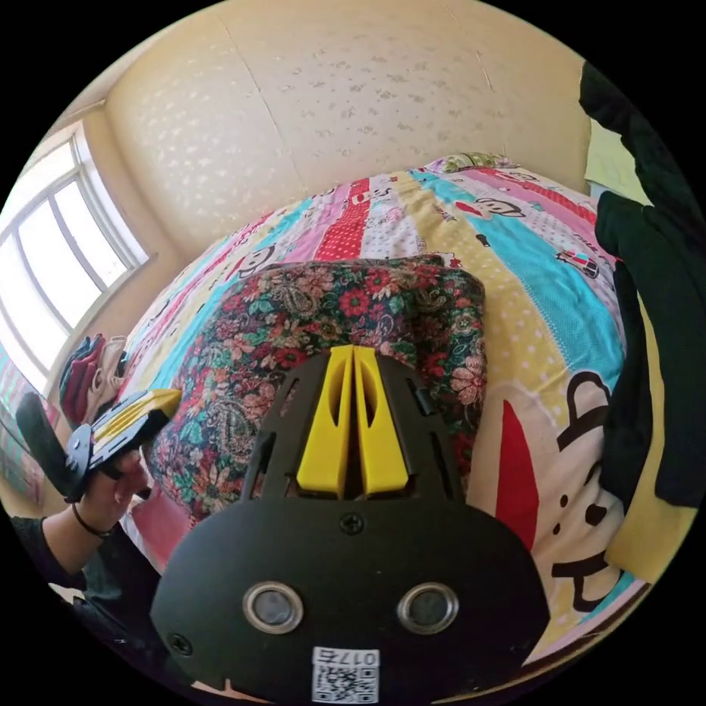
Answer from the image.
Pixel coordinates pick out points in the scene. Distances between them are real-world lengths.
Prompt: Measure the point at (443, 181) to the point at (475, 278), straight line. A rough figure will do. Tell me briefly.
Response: Estimated: 86 centimetres.

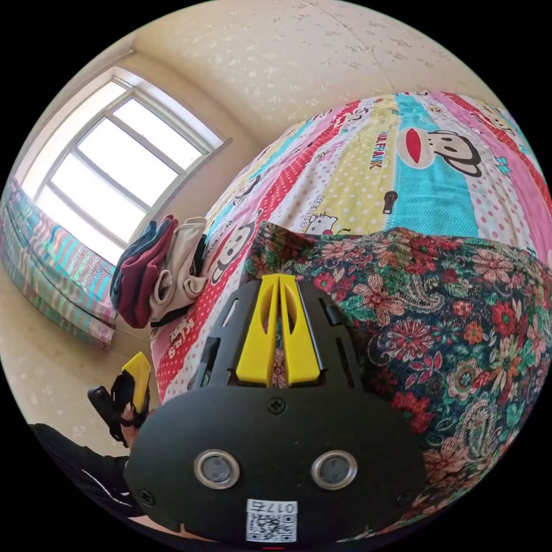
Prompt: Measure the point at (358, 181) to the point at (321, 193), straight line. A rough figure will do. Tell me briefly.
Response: Estimated: 7 centimetres.

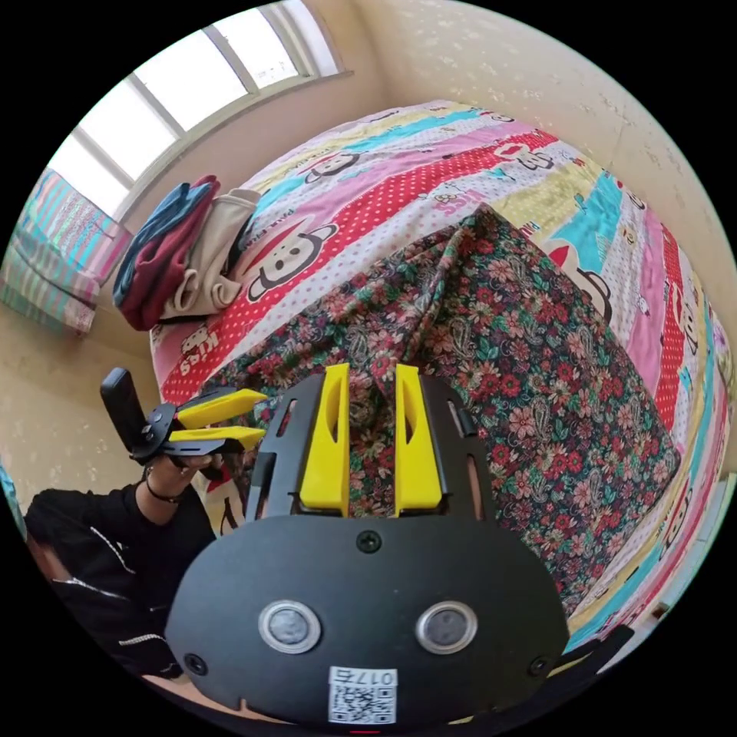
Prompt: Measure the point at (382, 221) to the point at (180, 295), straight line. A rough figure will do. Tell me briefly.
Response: Estimated: 40 centimetres.

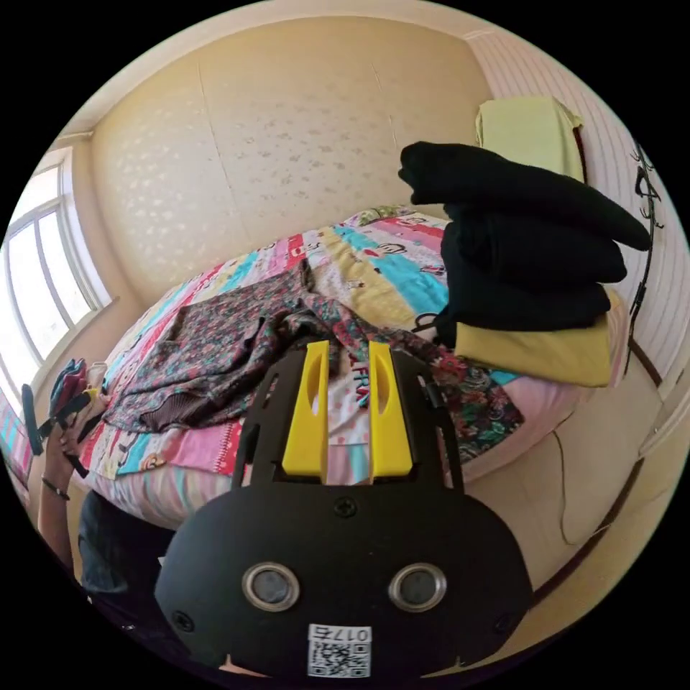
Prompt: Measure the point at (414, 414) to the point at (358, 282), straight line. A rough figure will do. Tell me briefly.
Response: Estimated: 56 centimetres.

